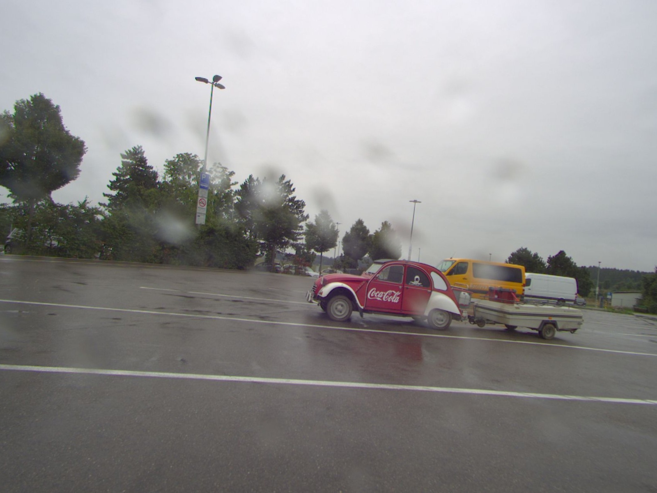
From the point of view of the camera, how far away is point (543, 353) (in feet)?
26.0

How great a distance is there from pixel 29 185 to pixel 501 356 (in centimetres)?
1784

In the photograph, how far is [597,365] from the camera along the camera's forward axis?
7311 millimetres

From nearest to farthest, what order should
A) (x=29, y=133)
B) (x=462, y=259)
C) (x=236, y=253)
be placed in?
1. (x=29, y=133)
2. (x=462, y=259)
3. (x=236, y=253)

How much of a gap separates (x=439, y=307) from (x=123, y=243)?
51.9ft

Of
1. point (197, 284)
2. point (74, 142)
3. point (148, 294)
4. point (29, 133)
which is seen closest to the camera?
point (148, 294)

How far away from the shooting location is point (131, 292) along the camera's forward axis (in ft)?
32.1

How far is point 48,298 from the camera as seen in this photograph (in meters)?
7.73

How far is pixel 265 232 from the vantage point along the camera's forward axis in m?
27.9

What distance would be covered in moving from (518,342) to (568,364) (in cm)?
176

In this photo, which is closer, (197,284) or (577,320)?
(577,320)

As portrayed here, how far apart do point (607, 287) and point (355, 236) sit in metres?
59.4

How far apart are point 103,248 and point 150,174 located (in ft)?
135

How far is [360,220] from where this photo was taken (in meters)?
38.6

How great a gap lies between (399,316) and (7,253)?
1572 centimetres

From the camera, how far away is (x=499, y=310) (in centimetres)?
1005

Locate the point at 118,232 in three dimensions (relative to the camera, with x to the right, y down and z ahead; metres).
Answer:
(-9.73, -0.60, 18.99)

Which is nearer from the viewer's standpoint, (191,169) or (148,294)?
(148,294)

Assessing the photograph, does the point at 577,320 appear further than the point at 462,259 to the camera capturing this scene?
No

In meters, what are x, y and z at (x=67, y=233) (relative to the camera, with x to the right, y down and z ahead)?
(-11.36, -0.51, 17.88)

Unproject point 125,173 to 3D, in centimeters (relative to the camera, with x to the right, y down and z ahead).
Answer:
(-2662, -910, 5388)

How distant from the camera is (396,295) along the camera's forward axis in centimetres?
930

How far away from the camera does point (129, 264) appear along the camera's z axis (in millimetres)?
17833
